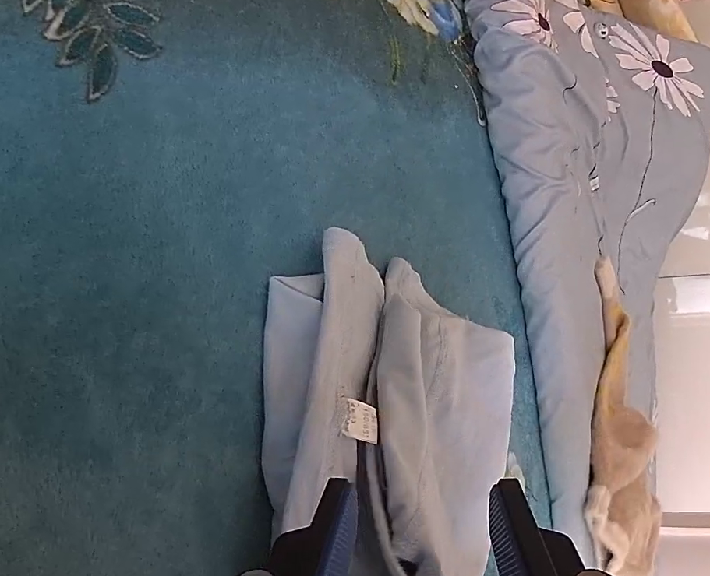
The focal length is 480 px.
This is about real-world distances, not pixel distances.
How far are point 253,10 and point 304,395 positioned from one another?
8.31 inches

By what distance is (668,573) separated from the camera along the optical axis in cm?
238.8

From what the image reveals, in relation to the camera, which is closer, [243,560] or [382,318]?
[243,560]

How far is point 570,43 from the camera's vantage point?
1.981 feet

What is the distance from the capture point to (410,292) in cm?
28.7

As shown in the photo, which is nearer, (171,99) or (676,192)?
(171,99)

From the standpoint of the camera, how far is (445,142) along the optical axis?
1.293ft

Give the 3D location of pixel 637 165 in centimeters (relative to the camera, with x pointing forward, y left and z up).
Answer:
(76.9, -51.9, 25.3)

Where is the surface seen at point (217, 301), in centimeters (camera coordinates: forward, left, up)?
(20.0, 5.9, -0.5)

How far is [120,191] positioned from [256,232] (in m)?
0.072

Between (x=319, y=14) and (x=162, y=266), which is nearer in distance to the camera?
(x=162, y=266)

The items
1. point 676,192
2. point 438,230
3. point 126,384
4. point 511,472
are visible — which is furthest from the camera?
point 676,192

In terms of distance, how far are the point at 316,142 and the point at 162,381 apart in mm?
158

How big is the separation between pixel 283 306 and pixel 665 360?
1.802 meters

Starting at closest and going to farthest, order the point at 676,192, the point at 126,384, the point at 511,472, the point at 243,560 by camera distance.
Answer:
the point at 126,384
the point at 243,560
the point at 511,472
the point at 676,192

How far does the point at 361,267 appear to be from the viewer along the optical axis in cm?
24.9

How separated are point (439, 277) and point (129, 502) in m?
0.270

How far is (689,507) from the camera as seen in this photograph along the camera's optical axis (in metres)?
1.514

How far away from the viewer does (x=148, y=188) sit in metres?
0.178

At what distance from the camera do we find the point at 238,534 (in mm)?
184

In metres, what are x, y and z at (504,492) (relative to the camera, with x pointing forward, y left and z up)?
(0.100, -0.034, -0.047)

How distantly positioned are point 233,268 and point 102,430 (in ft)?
0.298

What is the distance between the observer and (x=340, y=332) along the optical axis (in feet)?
0.734
